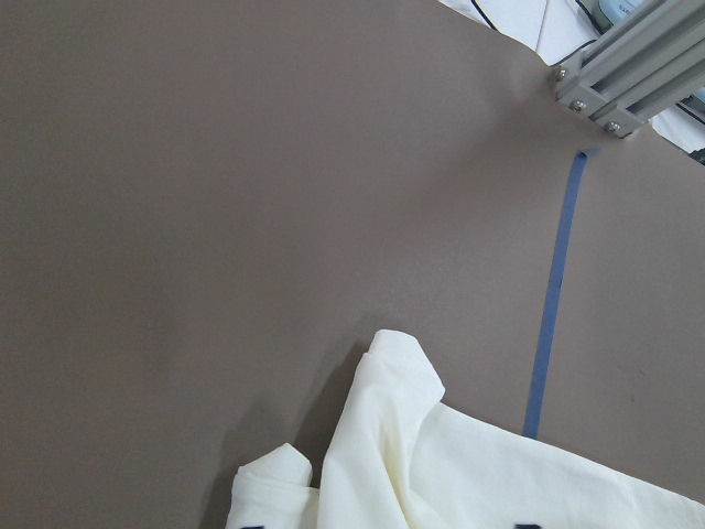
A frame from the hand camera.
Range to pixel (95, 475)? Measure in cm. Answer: 21.3 centimetres
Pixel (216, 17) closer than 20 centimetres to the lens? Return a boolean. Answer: False
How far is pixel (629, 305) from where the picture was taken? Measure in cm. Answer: 34.8 centimetres
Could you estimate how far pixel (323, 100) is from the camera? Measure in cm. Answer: 30.3 centimetres
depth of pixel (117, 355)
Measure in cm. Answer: 22.8 centimetres
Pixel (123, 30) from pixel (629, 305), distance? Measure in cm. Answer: 35.3 centimetres
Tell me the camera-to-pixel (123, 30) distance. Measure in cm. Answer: 27.1 centimetres
